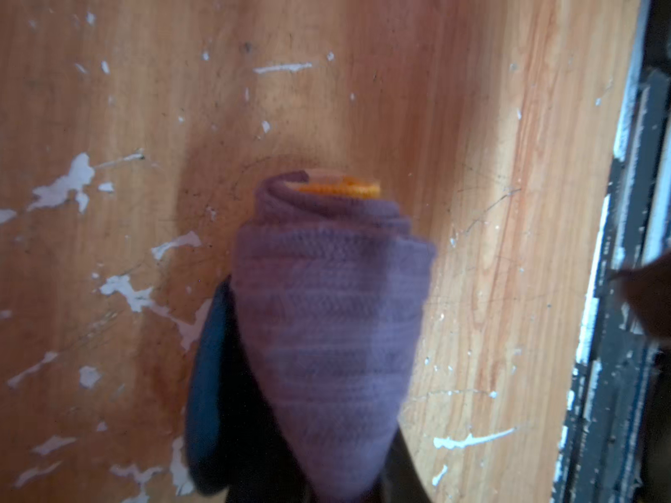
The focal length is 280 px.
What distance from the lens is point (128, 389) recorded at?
95 millimetres

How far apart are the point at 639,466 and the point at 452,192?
0.739 ft

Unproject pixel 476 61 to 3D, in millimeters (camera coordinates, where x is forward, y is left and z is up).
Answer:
(119, -61, 77)

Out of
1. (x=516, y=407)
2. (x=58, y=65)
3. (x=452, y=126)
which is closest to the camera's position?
(x=58, y=65)

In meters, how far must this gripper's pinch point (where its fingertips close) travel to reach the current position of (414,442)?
0.06

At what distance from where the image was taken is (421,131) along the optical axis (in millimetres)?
115

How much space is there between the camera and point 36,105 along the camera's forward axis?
0.261ft

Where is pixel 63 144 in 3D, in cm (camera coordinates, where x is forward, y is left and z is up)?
(8.2, 8.0, 2.9)

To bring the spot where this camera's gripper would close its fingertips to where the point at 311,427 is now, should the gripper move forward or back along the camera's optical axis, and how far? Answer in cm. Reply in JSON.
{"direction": "back", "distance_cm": 3.7}

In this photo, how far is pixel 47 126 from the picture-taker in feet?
0.27

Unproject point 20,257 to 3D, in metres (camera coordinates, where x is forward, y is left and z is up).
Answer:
(0.083, 0.091, -0.002)

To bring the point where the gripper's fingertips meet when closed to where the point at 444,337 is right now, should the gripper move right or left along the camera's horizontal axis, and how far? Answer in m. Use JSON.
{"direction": "right", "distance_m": 0.050}

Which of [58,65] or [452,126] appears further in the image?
[452,126]

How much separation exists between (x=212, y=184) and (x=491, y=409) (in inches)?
6.36

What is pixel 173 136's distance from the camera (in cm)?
9.0

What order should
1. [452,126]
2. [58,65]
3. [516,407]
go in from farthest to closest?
1. [516,407]
2. [452,126]
3. [58,65]

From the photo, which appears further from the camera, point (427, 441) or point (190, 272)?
point (427, 441)

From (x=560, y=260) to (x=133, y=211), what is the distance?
19.2cm

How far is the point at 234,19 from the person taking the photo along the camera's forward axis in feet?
0.30

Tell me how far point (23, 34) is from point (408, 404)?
17.7 cm

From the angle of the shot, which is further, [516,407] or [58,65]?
[516,407]

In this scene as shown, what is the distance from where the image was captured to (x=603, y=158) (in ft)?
0.49

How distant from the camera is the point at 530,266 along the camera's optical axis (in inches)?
5.56

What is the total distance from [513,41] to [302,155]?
110 millimetres

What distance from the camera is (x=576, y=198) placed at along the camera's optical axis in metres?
0.15

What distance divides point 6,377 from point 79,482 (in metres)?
0.04

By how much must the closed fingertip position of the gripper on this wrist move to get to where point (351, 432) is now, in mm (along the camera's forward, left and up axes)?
(-38, -3, 14)
